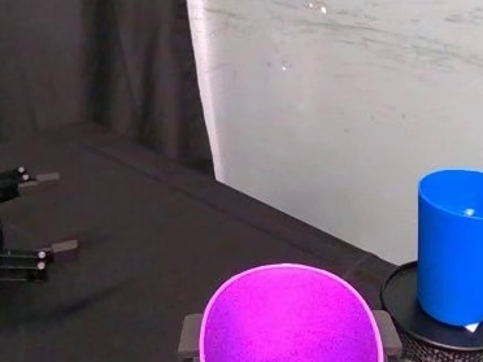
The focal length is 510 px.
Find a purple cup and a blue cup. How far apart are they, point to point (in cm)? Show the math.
Purple cup: pixel (290, 340), depth ~ 17.0 cm
Blue cup: pixel (462, 275), depth ~ 29.0 cm
Offset across the image ~ 10.8 cm
Depth offset = 29.0 - 17.0 = 12.0 cm
Straight-line distance = sqrt(offset across the image**2 + depth offset**2) = sqrt(10.8**2 + 12.0**2) = 16.1 cm
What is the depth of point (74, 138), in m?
0.83
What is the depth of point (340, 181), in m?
0.91
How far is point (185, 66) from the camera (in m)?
1.00
